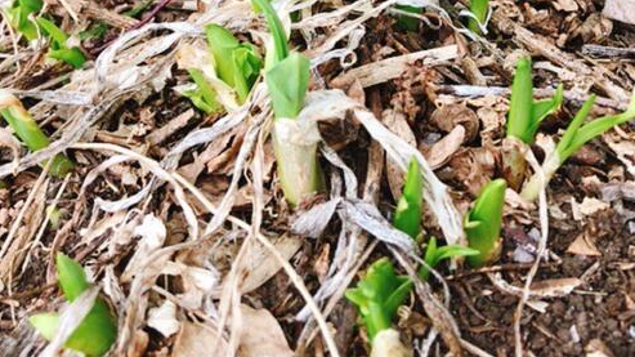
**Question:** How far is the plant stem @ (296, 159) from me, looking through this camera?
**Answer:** The plant stem @ (296, 159) sits about 599 millimetres away.

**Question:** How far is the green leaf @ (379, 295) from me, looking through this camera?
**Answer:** The green leaf @ (379, 295) sits about 549 millimetres away.

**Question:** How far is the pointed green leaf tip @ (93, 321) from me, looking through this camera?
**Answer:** The pointed green leaf tip @ (93, 321) sits about 571 millimetres away.

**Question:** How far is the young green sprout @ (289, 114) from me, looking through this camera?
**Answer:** The young green sprout @ (289, 114) sits about 586 millimetres away.

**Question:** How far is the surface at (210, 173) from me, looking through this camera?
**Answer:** The surface at (210, 173) sits about 647 millimetres away.

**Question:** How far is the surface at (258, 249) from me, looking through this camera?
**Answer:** The surface at (258, 249) sits about 603 millimetres away.

